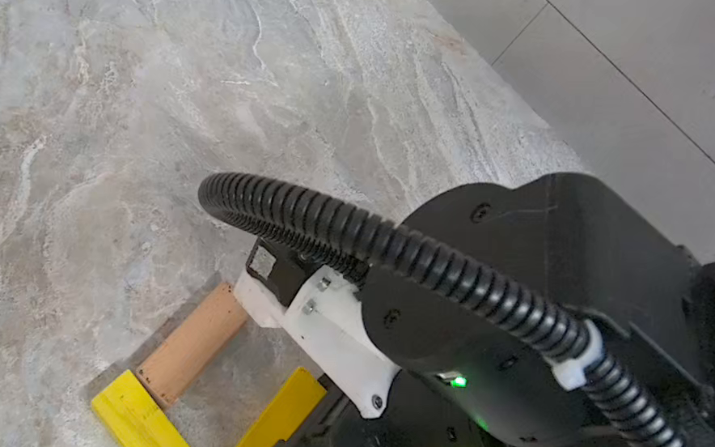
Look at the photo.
Q: Tell me the distance between the spot at [534, 195] and the spot at [82, 416]. Measure in cm. Leave out the unit.
A: 25.7
Q: Find the distance between the spot at [78, 115] and the camera. Measure in cm. Leave out the unit.
A: 36.6
Q: How far is it from the spot at [223, 256] over to the spot at [645, 16]? Measure in cm. Leave out the unit.
A: 48.1
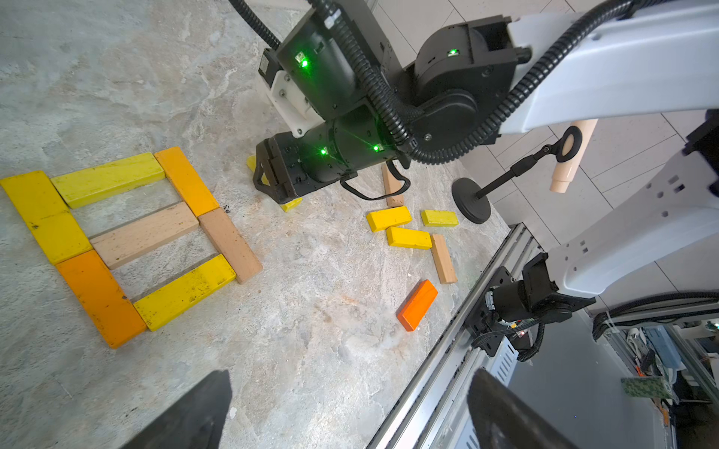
Q: Tell me the distance between the spot at [218, 260] and the spot at [390, 376]. Measure in cm. Leave out the unit.
A: 25.9
Q: Find the distance between the spot at [115, 304] and the camera. Measure in cm. Leave out the unit.
A: 22.8
Q: How far is it from the spot at [115, 304] over to the spot at [612, 387]? Measure in cm. Leave out the unit.
A: 92.2
